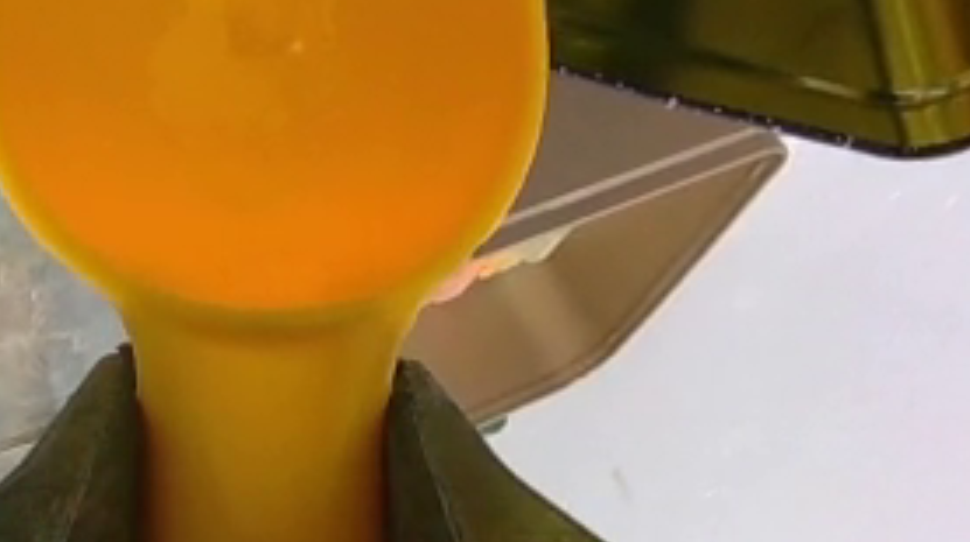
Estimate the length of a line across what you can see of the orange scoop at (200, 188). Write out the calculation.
Real size ≈ 4.3 cm
Opposite edges: (5, 188), (516, 188)
Size in pixels = 516 - 5 = 511 px
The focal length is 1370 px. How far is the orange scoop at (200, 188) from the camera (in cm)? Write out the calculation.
Distance from the camera = focal length · real size / size in pixels = 1370 · 4.3 / 511 = 11.5 cm
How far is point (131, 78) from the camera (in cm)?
11.0
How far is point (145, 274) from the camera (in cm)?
11.2
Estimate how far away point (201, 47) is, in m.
0.11
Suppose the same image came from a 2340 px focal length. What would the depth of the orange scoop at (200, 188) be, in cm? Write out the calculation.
Distance from the camera = focal length · real size / size in pixels = 2340 · 4.3 / 511 = 19.7 cm
